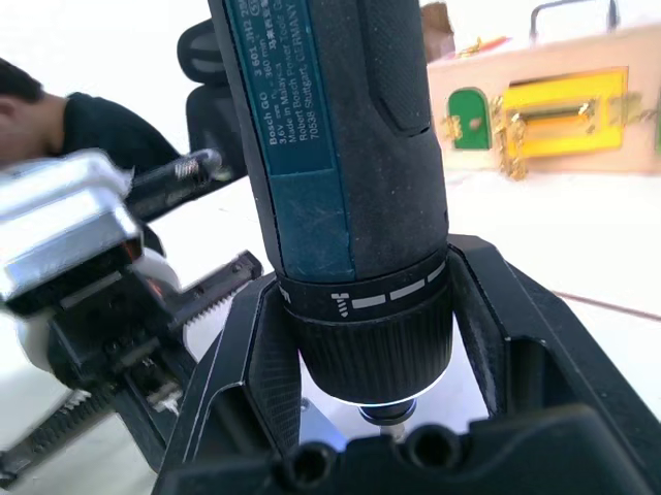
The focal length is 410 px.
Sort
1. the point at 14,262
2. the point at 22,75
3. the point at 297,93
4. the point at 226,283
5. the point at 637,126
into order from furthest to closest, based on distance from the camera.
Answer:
the point at 22,75 → the point at 637,126 → the point at 226,283 → the point at 14,262 → the point at 297,93

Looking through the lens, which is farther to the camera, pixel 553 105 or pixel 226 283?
pixel 553 105

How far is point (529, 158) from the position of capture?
369mm

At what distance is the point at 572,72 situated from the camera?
1.063 ft

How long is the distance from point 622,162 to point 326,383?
13.93 inches

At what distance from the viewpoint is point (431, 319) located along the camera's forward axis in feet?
0.260

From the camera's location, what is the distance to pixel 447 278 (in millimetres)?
82

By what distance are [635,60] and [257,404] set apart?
0.373 m

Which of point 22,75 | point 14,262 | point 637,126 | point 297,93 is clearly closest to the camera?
point 297,93

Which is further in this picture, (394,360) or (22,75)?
(22,75)

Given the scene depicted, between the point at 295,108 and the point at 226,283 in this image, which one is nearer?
the point at 295,108

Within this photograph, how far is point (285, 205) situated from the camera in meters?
0.069

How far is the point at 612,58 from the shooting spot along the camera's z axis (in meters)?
0.305

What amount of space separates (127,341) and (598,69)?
373 mm

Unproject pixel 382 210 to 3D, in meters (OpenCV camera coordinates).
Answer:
(0.009, -0.006, 0.066)

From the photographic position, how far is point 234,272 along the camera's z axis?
0.190 m

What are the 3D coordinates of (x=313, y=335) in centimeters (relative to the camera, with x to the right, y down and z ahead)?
(-0.3, 1.8, 7.9)

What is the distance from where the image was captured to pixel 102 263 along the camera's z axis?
0.116 meters

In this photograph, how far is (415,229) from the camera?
0.070m

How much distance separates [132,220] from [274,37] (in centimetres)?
7.6

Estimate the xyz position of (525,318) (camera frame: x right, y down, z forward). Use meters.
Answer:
(0.030, 0.011, 0.061)

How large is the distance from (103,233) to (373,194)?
0.079 m

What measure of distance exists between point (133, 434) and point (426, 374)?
9.6cm
